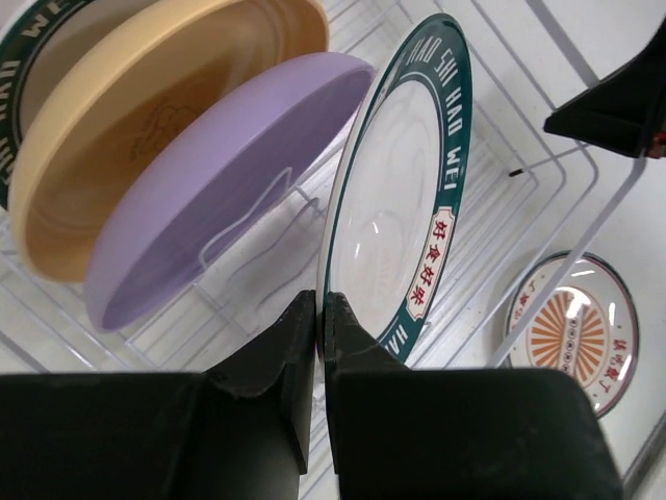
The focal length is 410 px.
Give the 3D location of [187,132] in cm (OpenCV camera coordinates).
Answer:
(-5.5, -4.5, 15.0)

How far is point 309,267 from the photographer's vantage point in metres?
0.350

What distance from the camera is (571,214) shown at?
441 millimetres

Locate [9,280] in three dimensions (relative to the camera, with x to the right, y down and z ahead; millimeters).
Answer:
(-230, 18, 284)

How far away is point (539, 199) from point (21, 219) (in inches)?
17.36

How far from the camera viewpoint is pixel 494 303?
1.338 ft

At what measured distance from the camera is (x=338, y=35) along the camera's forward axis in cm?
37.2

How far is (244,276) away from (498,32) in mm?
364

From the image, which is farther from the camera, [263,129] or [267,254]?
[267,254]

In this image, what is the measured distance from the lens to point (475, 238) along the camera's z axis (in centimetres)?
40.5

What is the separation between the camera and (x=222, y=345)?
32.5 centimetres

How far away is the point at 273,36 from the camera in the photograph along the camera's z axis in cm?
21.2

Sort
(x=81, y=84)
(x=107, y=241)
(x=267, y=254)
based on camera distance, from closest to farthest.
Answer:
(x=81, y=84) < (x=107, y=241) < (x=267, y=254)

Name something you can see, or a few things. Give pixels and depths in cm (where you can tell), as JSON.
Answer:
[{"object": "teal-rimmed plate", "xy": [401, 208], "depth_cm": 20.0}, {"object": "lavender plate", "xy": [219, 198]}]

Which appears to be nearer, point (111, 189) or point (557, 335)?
point (111, 189)

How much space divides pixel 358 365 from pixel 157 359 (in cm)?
27.5

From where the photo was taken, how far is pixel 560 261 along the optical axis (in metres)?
0.427

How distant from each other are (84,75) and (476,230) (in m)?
0.354
